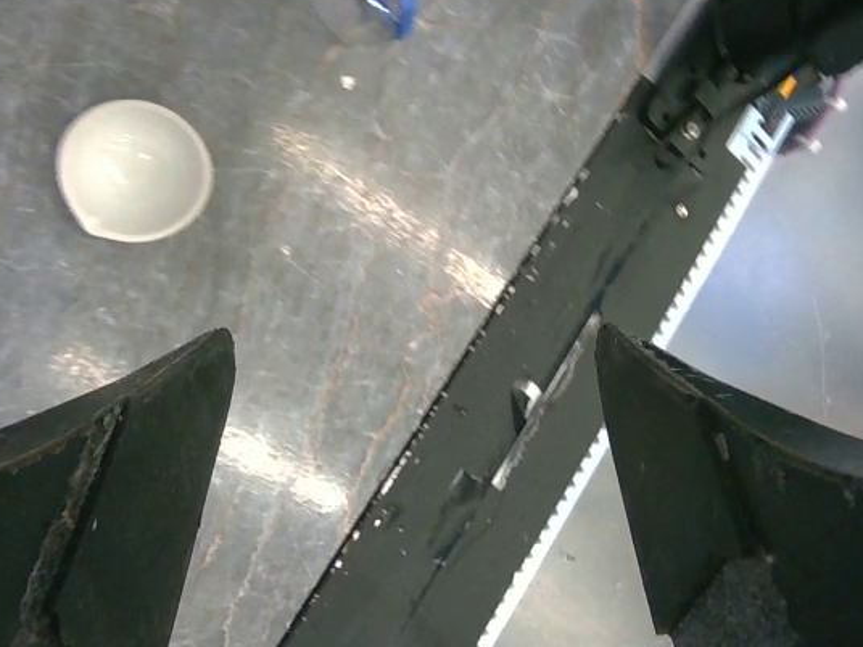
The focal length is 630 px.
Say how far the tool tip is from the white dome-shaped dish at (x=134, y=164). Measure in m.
0.206 m.
